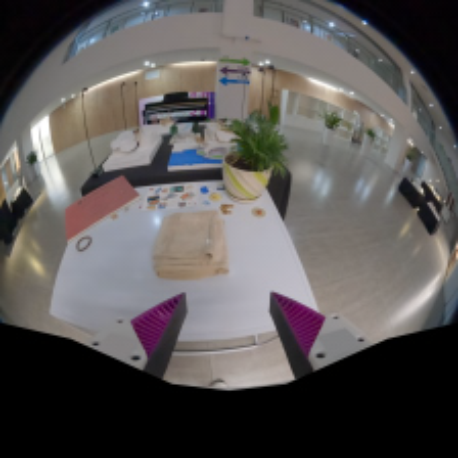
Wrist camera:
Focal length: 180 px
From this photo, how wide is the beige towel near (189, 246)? about 21.1 cm
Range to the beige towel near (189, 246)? about 48.4 cm
